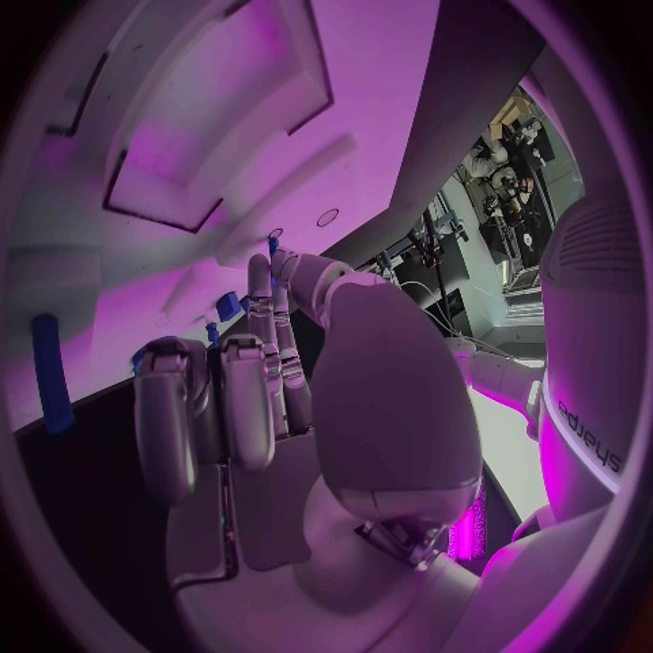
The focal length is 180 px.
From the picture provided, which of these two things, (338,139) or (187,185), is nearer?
(187,185)

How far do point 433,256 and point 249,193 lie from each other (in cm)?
81.9

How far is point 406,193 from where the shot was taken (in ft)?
0.726

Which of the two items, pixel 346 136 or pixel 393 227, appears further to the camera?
pixel 393 227

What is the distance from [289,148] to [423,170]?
19.6 cm

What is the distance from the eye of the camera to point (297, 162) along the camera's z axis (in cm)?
8.3

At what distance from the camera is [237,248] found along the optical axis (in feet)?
0.369

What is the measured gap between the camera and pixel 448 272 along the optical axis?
125.8cm

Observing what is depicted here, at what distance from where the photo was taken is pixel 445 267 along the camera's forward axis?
4.131 ft

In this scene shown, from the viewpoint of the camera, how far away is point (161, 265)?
8.1cm

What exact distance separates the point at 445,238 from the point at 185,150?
167.5 centimetres

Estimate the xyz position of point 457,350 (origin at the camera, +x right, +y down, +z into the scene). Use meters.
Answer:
(0.359, 0.051, 0.404)

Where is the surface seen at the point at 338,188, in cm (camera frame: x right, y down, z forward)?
(1.2, -7.9, 11.7)

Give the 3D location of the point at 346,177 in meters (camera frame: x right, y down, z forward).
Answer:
(0.017, -0.082, 0.111)

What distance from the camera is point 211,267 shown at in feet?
0.383

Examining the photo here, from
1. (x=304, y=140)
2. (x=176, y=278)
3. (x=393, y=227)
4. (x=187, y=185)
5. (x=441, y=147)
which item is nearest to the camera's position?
(x=187, y=185)

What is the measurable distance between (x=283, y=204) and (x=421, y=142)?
13.5 cm

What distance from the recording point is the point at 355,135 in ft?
0.274

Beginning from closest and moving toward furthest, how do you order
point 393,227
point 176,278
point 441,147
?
point 176,278 → point 441,147 → point 393,227

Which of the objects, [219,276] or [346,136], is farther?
[219,276]

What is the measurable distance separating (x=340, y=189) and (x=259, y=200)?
6.2 cm

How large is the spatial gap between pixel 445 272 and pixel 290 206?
5.162ft

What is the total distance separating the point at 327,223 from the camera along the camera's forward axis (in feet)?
0.532
